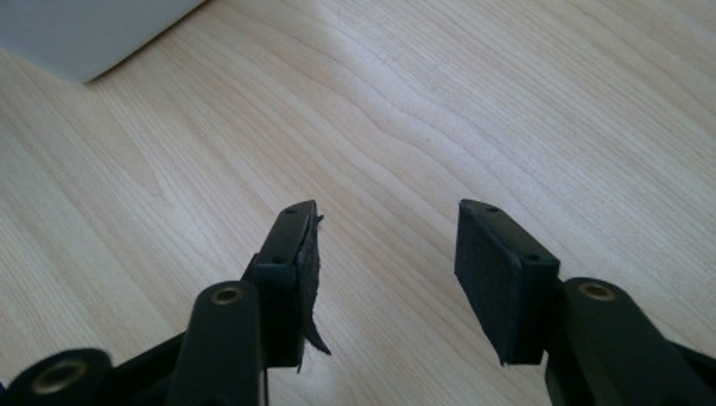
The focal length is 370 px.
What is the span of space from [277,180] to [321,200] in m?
0.026

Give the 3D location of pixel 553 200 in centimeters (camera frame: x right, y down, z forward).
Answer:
(9.3, -0.1, 17.3)

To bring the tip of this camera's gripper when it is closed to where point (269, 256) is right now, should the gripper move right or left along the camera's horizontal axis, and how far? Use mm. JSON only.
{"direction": "left", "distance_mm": 27}

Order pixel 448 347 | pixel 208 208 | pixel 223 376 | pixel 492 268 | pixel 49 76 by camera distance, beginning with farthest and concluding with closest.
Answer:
pixel 49 76 > pixel 208 208 > pixel 448 347 > pixel 492 268 > pixel 223 376

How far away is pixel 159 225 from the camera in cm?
19.0

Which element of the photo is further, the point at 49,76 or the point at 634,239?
the point at 49,76

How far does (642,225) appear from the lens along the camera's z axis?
0.167m

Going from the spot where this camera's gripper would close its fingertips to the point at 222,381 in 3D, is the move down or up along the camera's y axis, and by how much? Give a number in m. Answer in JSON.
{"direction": "down", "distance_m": 0.018}

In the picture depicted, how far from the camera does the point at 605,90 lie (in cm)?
18.0

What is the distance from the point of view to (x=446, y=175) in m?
0.181

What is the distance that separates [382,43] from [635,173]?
14.0cm

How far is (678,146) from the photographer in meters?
0.172

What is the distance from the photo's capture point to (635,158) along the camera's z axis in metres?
0.173

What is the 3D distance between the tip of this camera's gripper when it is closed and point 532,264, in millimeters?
50

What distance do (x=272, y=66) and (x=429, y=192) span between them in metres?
0.109

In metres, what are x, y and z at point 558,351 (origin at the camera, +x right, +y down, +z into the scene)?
(0.038, 0.028, 0.068)

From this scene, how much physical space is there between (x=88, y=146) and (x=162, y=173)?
0.049m

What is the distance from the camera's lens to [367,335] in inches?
6.72

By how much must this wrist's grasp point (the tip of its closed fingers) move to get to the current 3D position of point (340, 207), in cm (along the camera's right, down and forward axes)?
(-1.7, -0.4, 7.1)

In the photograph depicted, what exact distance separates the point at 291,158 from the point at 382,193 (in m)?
0.051

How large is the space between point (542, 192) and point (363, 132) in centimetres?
9.2

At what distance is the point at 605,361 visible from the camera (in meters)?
0.052

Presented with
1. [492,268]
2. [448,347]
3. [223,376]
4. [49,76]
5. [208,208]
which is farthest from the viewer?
[49,76]

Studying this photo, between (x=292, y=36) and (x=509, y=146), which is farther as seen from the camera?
(x=292, y=36)

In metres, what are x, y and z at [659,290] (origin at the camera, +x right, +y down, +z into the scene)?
(0.134, 0.039, 0.162)

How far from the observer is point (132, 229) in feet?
0.628

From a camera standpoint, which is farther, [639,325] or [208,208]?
[208,208]
